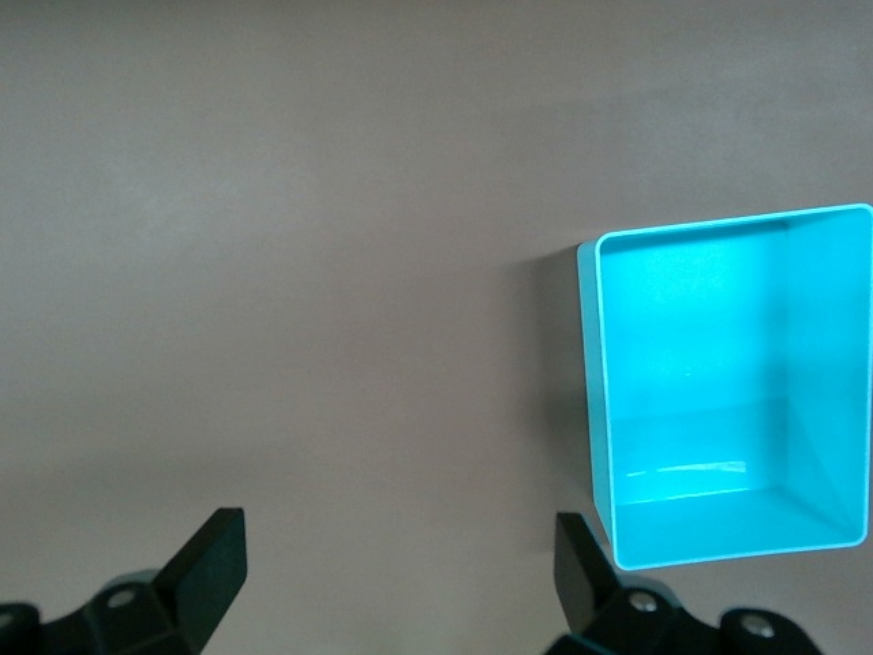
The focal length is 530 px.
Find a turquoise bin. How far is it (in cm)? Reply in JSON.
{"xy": [726, 328], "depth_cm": 56.6}
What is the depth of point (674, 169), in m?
0.54
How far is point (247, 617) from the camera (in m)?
0.62
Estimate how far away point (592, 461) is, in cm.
58.8
